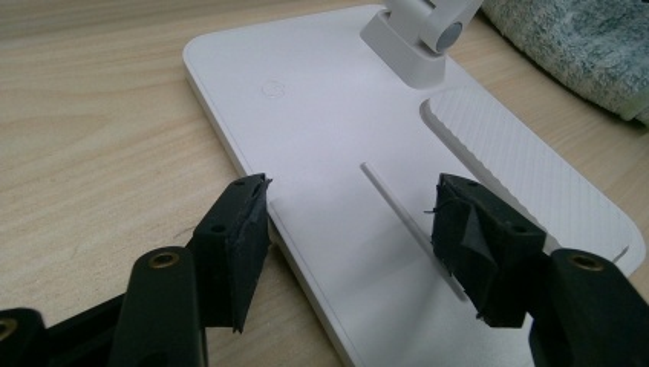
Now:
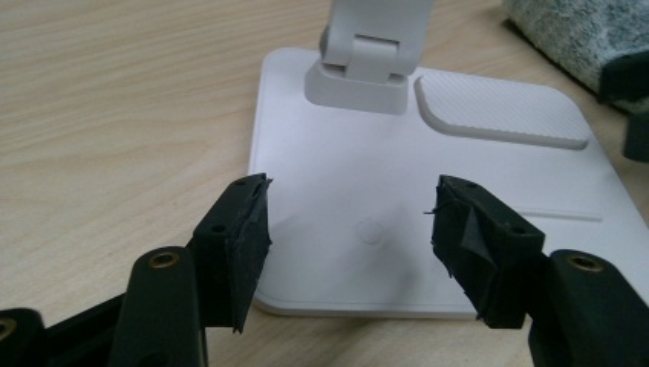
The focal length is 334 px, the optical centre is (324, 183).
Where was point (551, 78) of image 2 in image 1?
[514, 65]
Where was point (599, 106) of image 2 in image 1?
[563, 94]
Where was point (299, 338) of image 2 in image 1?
hidden
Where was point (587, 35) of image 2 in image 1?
[550, 20]
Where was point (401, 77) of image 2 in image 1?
moved
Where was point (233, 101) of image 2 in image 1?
[153, 78]
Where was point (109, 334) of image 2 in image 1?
on the gripper
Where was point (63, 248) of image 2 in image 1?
out of view
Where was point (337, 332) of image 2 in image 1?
hidden
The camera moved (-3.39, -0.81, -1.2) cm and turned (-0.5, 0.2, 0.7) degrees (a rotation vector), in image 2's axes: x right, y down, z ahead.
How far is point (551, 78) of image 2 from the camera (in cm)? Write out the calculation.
Same point in image 1: (514, 65)
Lens distortion: small
With the camera's turn undone = (514, 65) rotated by (0.5, -0.2, -0.7) degrees = (512, 60)
Shift in x = 512 - 551 = -39 px
Pixels from centre = 512 - 324 = 188 px
Depth = (focal length * move right - pixels from centre * move ahead) / shift = (334 * (-3.39) - 188 * (-1.2)) / (-39) = (-1132.26 - (-225.6)) / (-39) = -906.66 / (-39) = 23.2 cm
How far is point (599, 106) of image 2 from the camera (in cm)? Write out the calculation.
Same point in image 1: (563, 94)
Lens distortion: small
With the camera's turn undone = (563, 94) rotated by (0.5, -0.2, -0.7) degrees = (561, 88)
Shift in x = 561 - 599 = -38 px
Pixels from centre = 561 - 324 = 237 px
Depth = (focal length * move right - pixels from centre * move ahead) / shift = (334 * (-3.39) - 237 * (-1.2)) / (-38) = (-1132.26 - (-284.4)) / (-38) = -847.86 / (-38) = 22.3 cm
